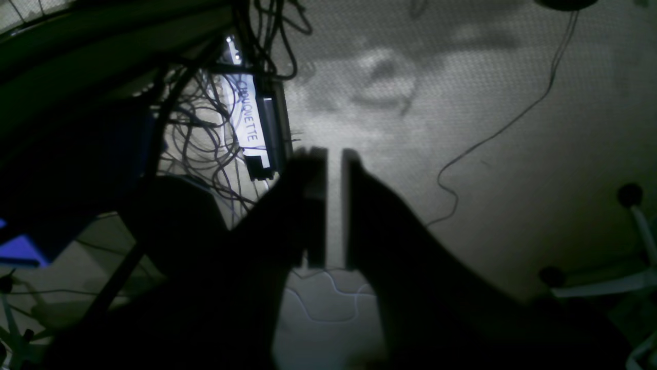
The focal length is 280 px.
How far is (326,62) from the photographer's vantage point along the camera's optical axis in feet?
1.744

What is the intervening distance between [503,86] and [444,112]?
0.120 m

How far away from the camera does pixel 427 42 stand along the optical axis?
51.4 cm

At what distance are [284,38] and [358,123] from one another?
0.705ft

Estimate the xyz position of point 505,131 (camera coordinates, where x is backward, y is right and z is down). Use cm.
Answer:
(-59.9, 37.8, -11.6)

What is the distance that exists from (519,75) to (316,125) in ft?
1.341

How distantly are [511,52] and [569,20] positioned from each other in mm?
102

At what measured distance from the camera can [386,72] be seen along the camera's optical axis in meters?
0.542

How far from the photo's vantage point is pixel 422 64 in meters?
0.534

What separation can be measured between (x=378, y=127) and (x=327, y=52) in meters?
0.182

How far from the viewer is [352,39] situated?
0.509 m

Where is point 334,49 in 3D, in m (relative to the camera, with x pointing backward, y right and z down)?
(-0.519, 0.011, -0.251)

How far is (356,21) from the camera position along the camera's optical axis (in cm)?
49.4

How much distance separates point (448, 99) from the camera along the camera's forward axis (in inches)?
22.51

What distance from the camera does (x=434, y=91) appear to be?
1.846ft

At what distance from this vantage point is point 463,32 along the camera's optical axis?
0.504 m

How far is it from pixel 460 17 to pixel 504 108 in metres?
0.210

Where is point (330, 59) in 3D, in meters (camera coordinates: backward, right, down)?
(-0.529, 0.004, -0.236)
